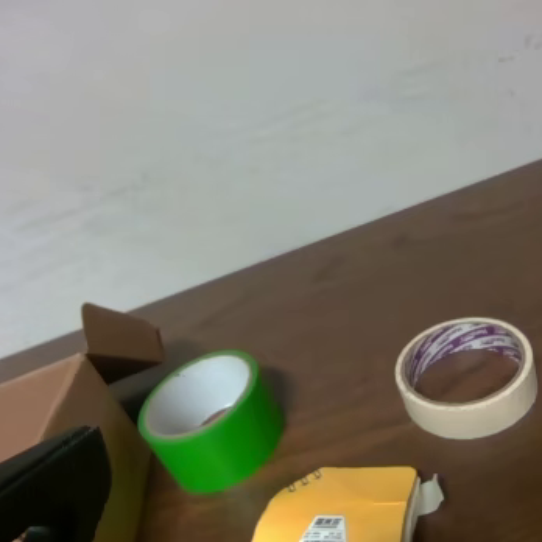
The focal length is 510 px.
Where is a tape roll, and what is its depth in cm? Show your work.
Pixel: (229, 421)
Endpoints: (154, 452), (270, 394)
Size in pixels = √((270 − 154)² + (452 − 394)²) = 130 px
Actual size ≈ 8.2 cm
Distance from the camera = focal length × actual size / size in pixels = 510 × 8.2 / 130 = 32.2 cm
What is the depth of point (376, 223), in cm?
62.4
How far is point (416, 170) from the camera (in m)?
0.611
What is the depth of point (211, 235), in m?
0.613
